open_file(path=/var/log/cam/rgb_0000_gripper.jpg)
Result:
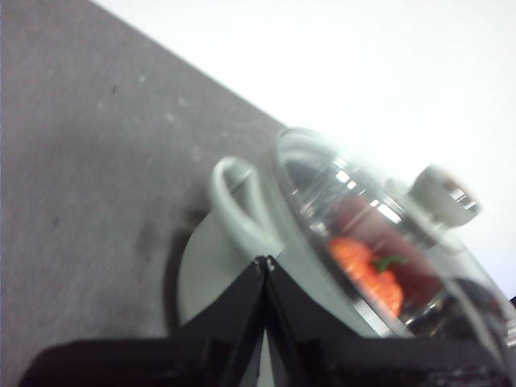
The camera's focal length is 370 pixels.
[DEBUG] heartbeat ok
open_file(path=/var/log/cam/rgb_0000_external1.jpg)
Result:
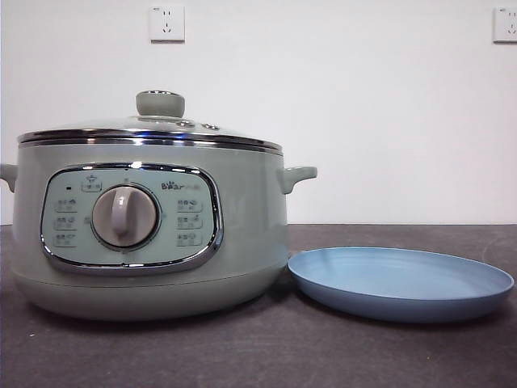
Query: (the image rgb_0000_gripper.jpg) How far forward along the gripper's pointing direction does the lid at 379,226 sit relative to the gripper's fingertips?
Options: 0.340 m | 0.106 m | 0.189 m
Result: 0.189 m
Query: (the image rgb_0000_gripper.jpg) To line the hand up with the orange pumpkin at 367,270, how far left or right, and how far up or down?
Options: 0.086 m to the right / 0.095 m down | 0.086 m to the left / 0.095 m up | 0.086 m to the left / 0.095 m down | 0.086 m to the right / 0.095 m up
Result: 0.086 m to the right / 0.095 m down
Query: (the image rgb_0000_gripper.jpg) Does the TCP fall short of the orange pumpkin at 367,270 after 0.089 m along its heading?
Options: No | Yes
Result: Yes
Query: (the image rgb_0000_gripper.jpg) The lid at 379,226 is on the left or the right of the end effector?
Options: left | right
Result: right
